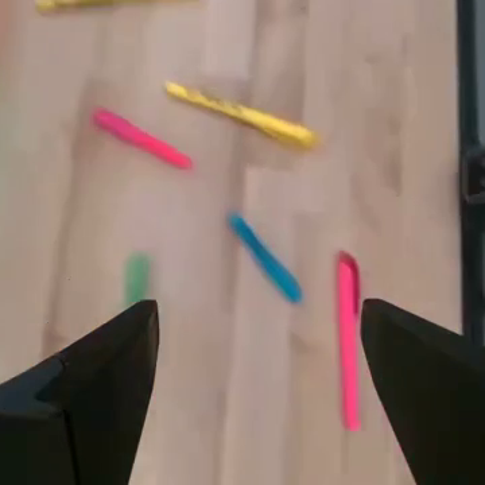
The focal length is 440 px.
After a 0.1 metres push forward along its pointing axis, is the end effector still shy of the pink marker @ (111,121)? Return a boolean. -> True
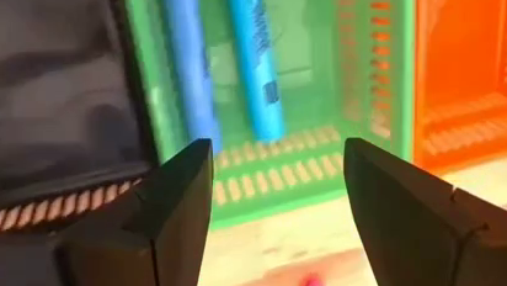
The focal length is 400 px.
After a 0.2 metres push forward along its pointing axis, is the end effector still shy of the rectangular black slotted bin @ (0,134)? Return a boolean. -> False
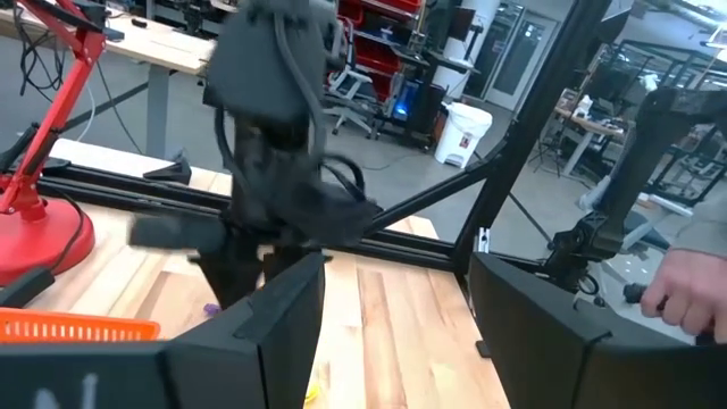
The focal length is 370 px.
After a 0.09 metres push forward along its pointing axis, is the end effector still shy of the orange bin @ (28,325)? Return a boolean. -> True
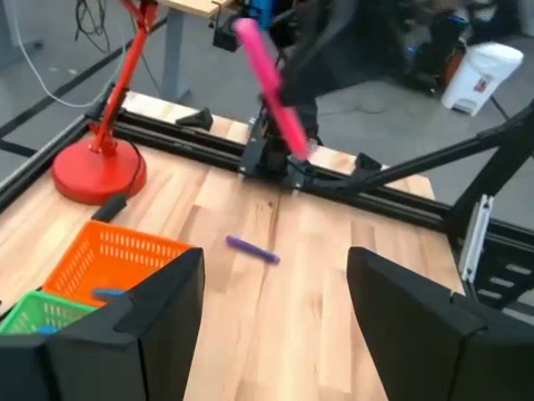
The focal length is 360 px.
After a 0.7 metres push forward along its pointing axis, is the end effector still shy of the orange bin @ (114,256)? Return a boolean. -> False
